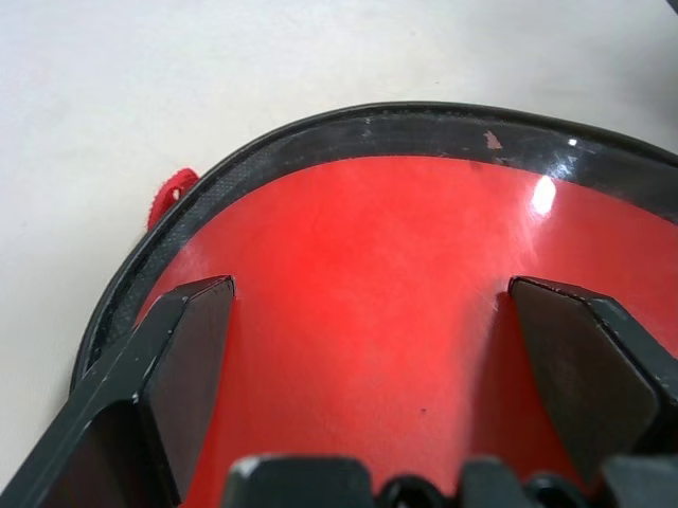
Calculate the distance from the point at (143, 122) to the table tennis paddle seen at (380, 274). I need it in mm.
That's roughly 103 millimetres.
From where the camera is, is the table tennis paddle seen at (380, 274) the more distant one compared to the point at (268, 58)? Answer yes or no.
No
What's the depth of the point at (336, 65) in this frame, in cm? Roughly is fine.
I'd estimate 17 centimetres.
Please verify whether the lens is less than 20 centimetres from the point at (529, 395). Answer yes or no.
Yes
